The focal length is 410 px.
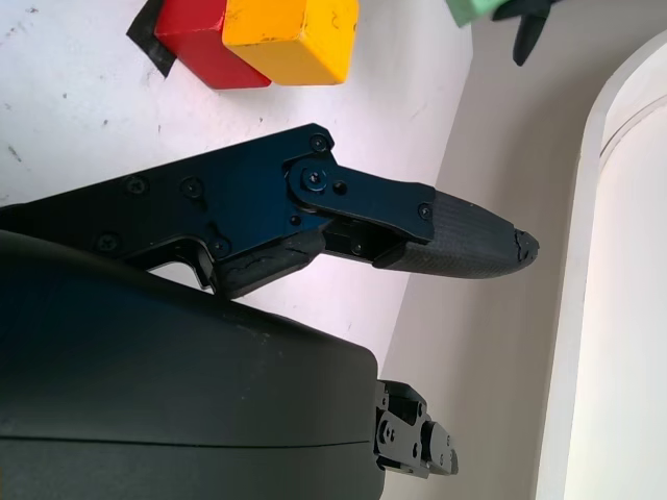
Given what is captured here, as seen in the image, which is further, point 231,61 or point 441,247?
point 231,61

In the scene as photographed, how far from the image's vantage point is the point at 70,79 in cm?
18.7

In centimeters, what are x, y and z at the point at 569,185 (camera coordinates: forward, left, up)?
(97.2, -54.2, 15.6)

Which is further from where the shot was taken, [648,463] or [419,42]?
[648,463]

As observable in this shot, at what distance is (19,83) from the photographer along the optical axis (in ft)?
0.558

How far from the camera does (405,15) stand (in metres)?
0.555

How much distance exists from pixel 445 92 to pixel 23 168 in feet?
2.521

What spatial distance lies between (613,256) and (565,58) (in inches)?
22.32

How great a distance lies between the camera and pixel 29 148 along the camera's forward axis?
177 millimetres

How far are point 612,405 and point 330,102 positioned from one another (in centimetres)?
79.0

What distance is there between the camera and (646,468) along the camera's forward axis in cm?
73.1

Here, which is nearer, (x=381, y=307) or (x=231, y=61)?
(x=231, y=61)

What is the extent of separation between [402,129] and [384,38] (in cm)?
14.3

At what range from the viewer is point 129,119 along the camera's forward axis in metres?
0.217

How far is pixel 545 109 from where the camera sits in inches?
41.78

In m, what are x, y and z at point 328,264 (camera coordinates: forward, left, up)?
(0.466, 0.016, -0.015)

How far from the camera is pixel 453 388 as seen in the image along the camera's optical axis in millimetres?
863

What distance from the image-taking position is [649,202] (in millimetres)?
911

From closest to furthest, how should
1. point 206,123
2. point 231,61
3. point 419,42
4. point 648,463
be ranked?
point 231,61 → point 206,123 → point 419,42 → point 648,463

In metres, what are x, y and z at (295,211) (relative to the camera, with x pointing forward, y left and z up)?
(0.089, 0.010, 0.008)

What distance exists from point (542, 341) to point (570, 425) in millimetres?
253

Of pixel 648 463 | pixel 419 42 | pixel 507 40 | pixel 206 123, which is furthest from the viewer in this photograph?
pixel 507 40

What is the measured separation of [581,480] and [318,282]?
2.231 feet
